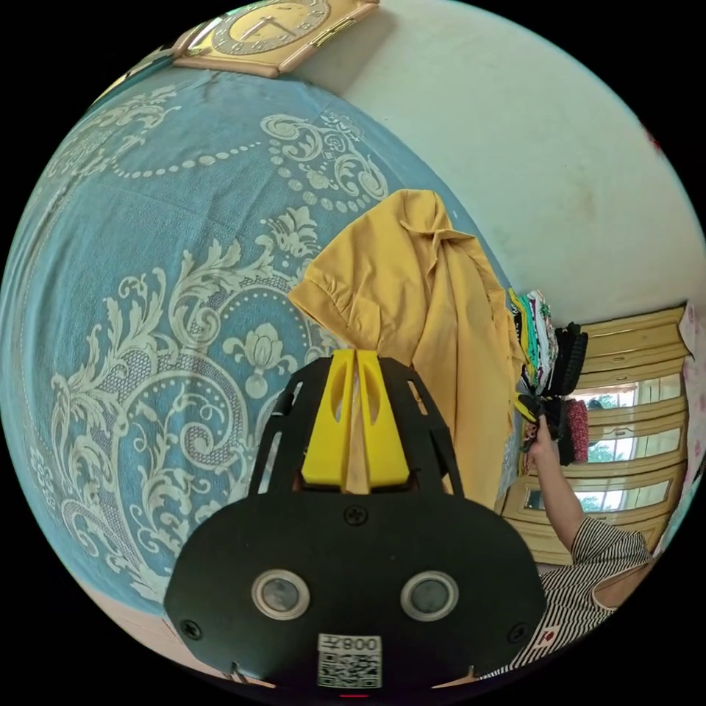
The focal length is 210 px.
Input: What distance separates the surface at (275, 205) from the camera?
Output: Approx. 17.8 cm.
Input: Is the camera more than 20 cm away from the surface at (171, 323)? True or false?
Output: False.
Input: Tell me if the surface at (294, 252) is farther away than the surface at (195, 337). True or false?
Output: True.
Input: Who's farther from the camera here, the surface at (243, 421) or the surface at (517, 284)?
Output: The surface at (517, 284).
